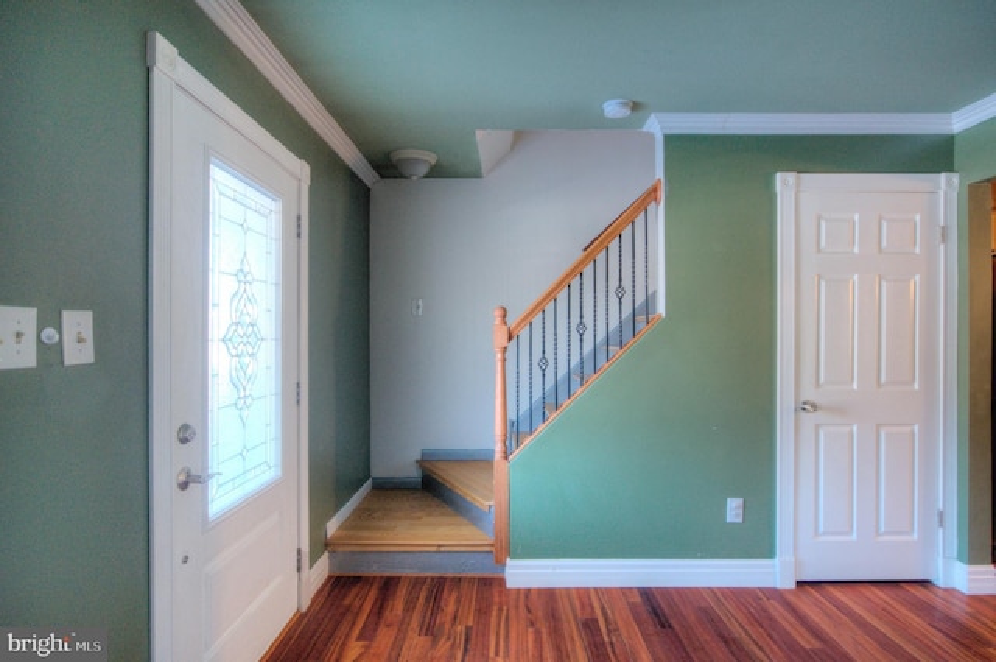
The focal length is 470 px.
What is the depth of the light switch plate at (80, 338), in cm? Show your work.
Opposite edges: (76, 309), (79, 365)
Actual span: about 12.9 cm
Apparent span = sqrt((79 - 76)^2 + (365 - 309)^2) = 56 px
Depth = focal length * actual span / apparent span = 470 * 12.9 / 56 = 108.3 cm
